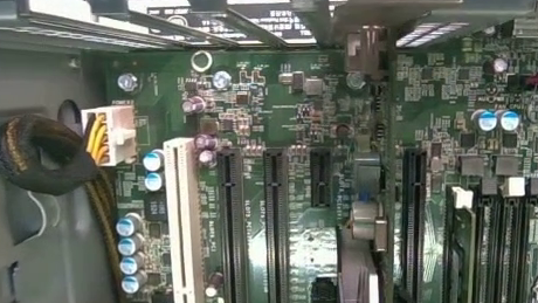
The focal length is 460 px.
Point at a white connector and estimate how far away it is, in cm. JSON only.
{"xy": [183, 198], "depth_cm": 19.7}
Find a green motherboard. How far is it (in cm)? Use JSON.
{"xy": [518, 241], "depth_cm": 20.7}
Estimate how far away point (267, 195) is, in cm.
20.7
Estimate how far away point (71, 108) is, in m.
0.193
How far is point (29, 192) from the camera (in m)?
0.159
